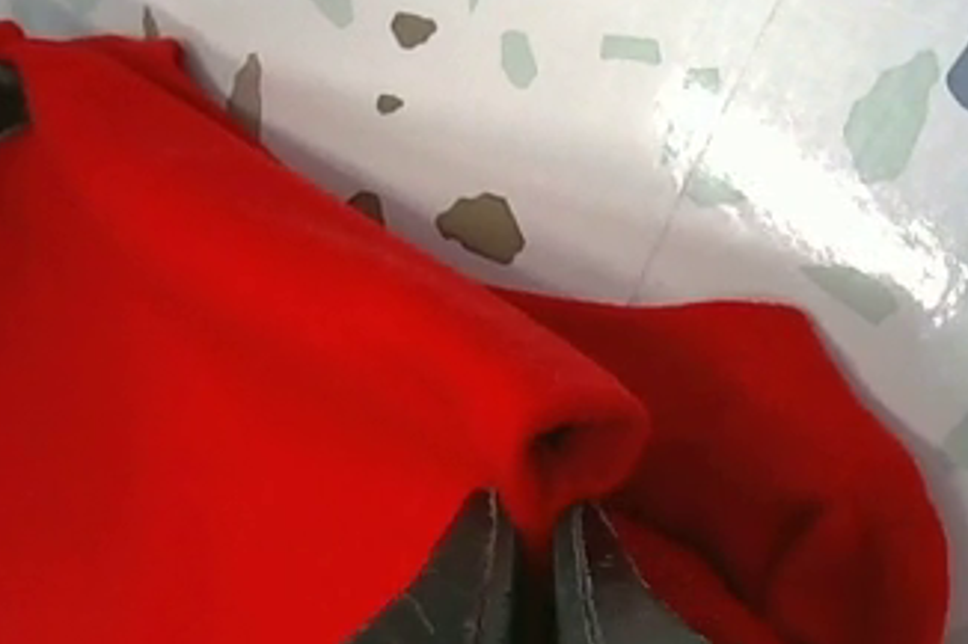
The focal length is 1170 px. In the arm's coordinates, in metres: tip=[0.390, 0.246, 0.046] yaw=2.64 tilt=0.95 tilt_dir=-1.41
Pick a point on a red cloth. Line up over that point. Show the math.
Red cloth: at (209, 408)
Spot straight below the gripper: (640, 484)
Offset right in the image ≈ -0.092 m
Offset up in the image ≈ 0.000 m
Image right, in the arm's axes = (cos(yaw), sin(yaw)) = (cos(2.64), sin(2.64)) = (-0.877, 0.481)
Image up, in the arm's axes = (-sin(yaw), cos(yaw)) = (-0.481, -0.877)
Move = offset right × image right + offset up × image up = -0.092 × (-0.877, 0.481) + 0.000 × (-0.481, -0.877) = (0.081, -0.044) m
Goal = tip + move = (0.390, 0.246) + (0.081, -0.044) = (0.471, 0.202) m
Distance to move = √(0.081² + (-0.044)²) = 0.092 m
Lined up already (within 0.02 m)? 0.092 ≥ 0.02, so no
